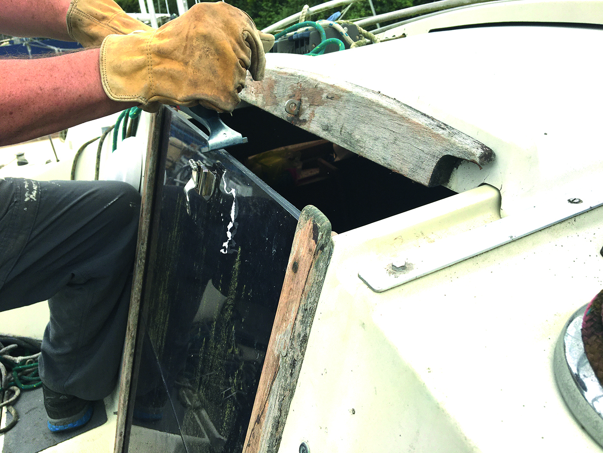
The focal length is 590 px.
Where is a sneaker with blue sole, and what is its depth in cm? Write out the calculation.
Location: (66, 411)
Endpoints: (44, 402), (89, 420)
Apparent size = √((89 − 44)² + (420 − 402)²) = 48 px
Physical size ≈ 12.4 cm
Distance = focal length × physical size ÷ apparent size = 590 × 12.4 ÷ 48 = 152.4 cm
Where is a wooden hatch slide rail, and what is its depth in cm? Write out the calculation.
Location: (367, 123)
Endpoints: (248, 79), (487, 163)
Apparent size = √((487 − 248)² + (163 − 79)²) = 253 px
Physical size ≈ 42.0 cm
Distance = focal length × physical size ÷ apparent size = 590 × 42.0 ÷ 253 = 97.9 cm
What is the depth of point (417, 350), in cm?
71.8
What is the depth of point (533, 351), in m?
0.719
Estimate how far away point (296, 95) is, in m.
1.090
